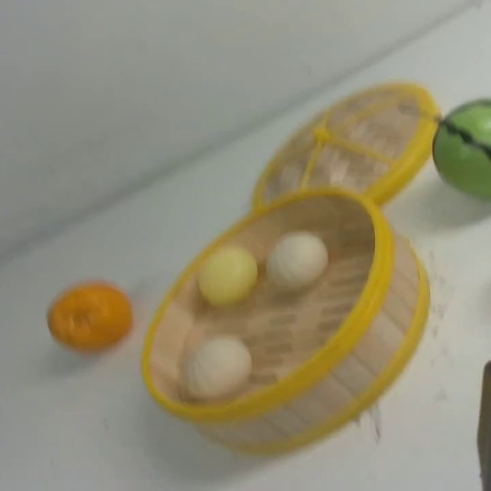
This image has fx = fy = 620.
Which way should the orange at 91,311 slide to get closer to the centre of the photo, right or left?
Right.

Should the robot plan a narrower path for the orange at 91,311 than for the steamer basket at 376,304?
Yes.

Which border of the frame, left or right, lies furthest from the orange at 91,311?
Right.

Looking at a transparency of this image from the side where it reads correctly, is the steamer basket at 376,304 to the left or right?
Right.

